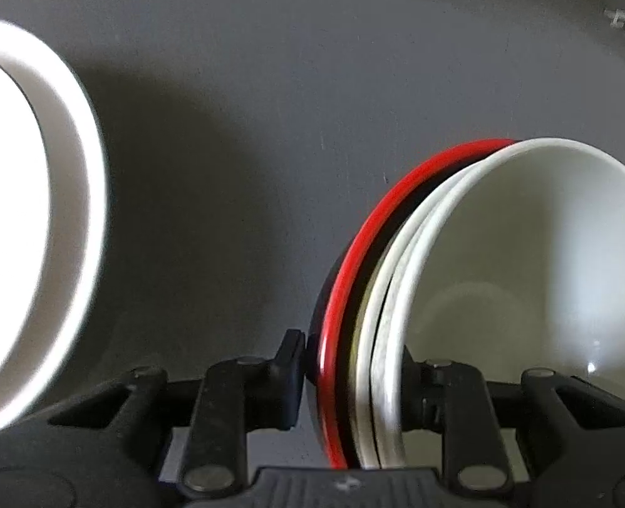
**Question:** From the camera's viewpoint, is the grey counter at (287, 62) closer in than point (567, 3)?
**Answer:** yes

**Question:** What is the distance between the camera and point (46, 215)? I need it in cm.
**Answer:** Somewhere near 16.3 cm.

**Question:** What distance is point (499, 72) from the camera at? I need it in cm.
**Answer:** The camera is 32.0 cm from point (499, 72).

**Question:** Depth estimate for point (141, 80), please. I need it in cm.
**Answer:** 23.6 cm, roughly.

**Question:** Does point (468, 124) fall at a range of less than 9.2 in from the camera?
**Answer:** no

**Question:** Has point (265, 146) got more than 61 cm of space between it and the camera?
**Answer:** no

